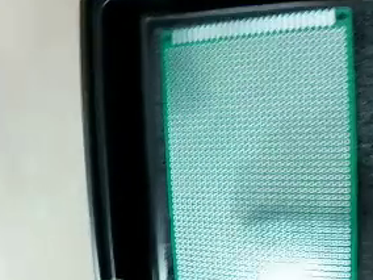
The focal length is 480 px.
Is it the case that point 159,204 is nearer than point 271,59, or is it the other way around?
point 271,59

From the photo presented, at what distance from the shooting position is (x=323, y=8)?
0.554ft

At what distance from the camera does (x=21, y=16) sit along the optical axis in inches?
10.17

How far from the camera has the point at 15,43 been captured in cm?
26.2

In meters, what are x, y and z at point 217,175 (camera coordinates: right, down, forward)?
(0.013, 0.015, 0.196)

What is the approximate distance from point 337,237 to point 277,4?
93mm

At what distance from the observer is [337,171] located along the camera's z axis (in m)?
0.171

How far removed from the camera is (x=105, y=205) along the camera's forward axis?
0.205 metres

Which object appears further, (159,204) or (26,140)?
(26,140)

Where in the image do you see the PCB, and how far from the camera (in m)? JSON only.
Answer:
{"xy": [260, 161], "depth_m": 0.186}

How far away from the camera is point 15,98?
0.265 m

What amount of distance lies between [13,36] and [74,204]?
0.105 m

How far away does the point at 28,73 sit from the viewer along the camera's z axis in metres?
0.258

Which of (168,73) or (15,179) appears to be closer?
(168,73)

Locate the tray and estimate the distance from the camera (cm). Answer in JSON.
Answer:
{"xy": [108, 167], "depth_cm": 20.4}

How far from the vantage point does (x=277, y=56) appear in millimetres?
179

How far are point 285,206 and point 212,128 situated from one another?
0.044m

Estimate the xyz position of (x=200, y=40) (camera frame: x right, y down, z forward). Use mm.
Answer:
(5, -42, 195)

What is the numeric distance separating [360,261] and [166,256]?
8.8 centimetres
